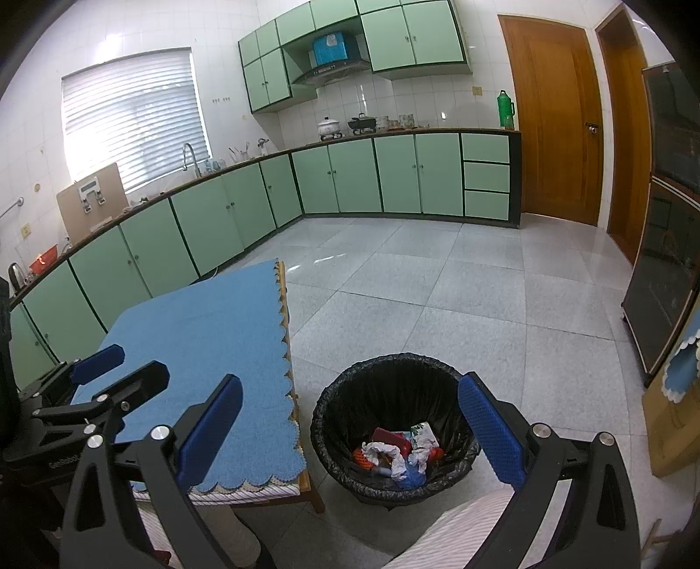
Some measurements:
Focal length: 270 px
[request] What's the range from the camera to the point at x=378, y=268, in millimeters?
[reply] Looks like 1599 millimeters.
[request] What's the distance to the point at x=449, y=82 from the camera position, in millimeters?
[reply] The camera is 1742 millimeters from the point at x=449, y=82.
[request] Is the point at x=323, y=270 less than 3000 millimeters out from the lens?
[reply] Yes
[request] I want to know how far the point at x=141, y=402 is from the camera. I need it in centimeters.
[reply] Looks like 9.8 centimeters.
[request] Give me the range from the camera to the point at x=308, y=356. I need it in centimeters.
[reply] The point at x=308, y=356 sits about 108.3 centimeters away.
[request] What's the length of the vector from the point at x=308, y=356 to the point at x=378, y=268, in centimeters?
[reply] Close to 74.5 centimeters.
